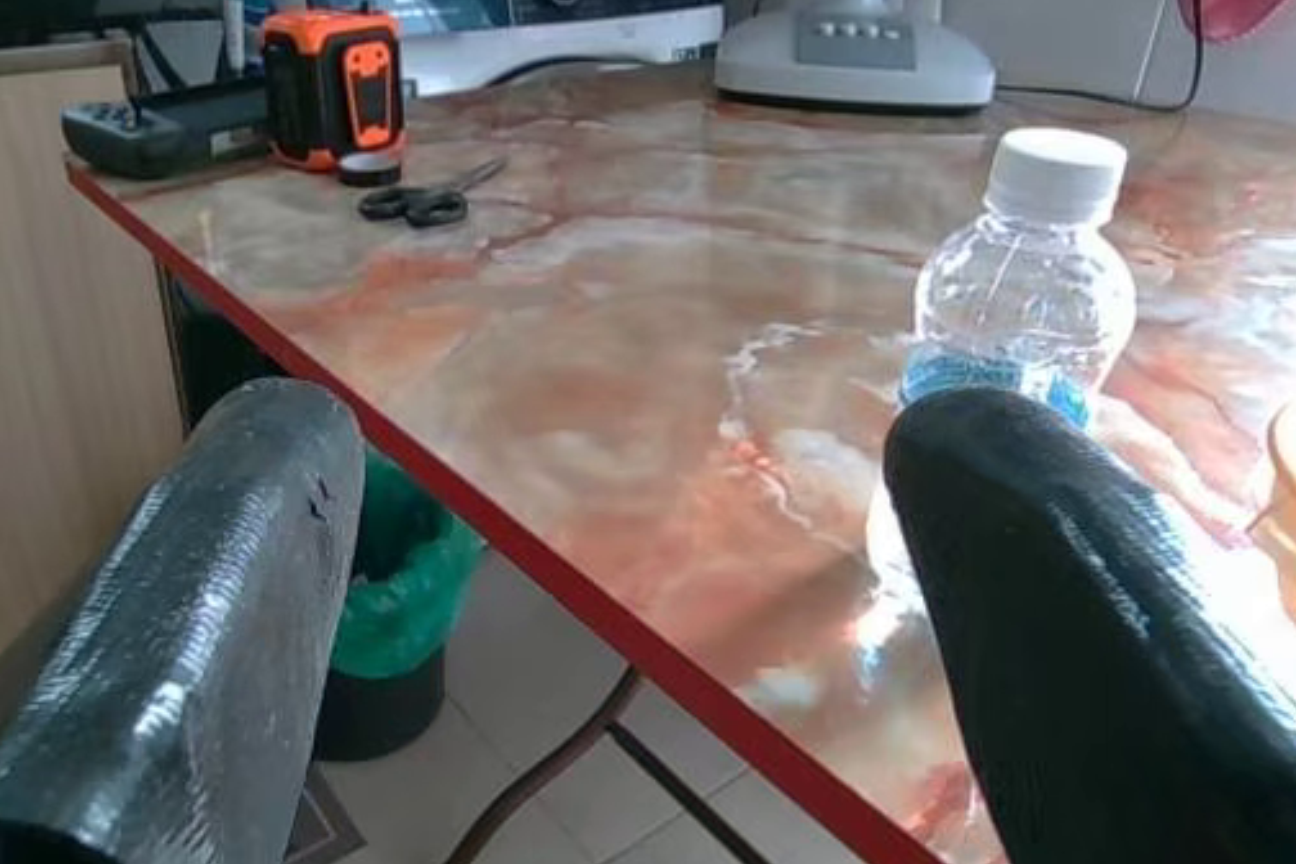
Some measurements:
(1) How wide should I open the fingers to get around the white cap, in cm? Tell me briefly.
Solution: 2.9 cm wide.
(2) Give me the range from the camera to the white cap. Measure in cm. Tell me briefly.
Solution: Around 24.8 cm.
